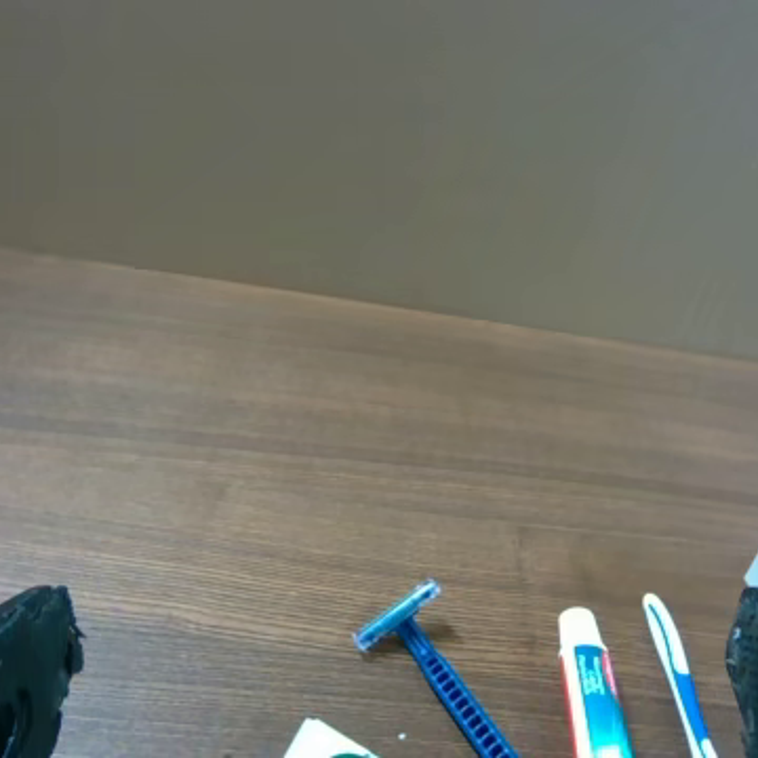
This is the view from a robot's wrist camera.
up or down, tool frame, gripper line to the toothbrush at pixel (668,643), how far
Use cm.
=> down: 17.3cm
how far sideways is the toothbrush at pixel (668,643) from the tool tip
Use cm.
=> right: 12.0cm
How far forward, along the gripper's axis, is the toothbrush at pixel (668,643) from the tips of the jaws, in cm?
=> 15.6cm
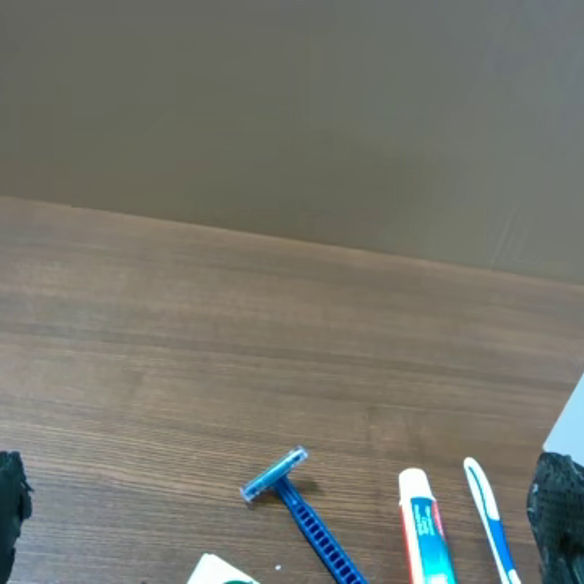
up or down, tool frame, gripper line to the toothbrush at pixel (482,493), how far
Use cm.
=> down: 17.3cm
how far sideways is the toothbrush at pixel (482,493) from the tool tip
Use cm.
=> right: 12.1cm
How far forward, along the gripper's axis, is the toothbrush at pixel (482,493) from the tips of the jaws, in cm?
=> 15.8cm
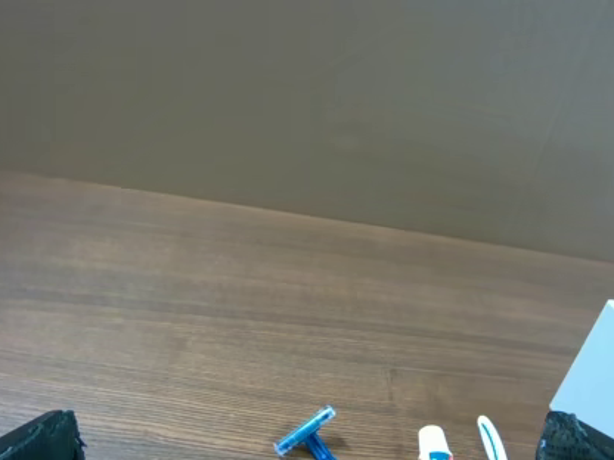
up or down, tool frame, gripper line to the toothbrush at pixel (492,441), how far
Use cm.
=> down: 17.2cm
how far sideways is the toothbrush at pixel (492,441) from the tool tip
Use cm.
=> right: 12.0cm
How far forward, along the gripper's axis, is the toothbrush at pixel (492,441) from the tips of the jaws, in cm?
=> 16.3cm
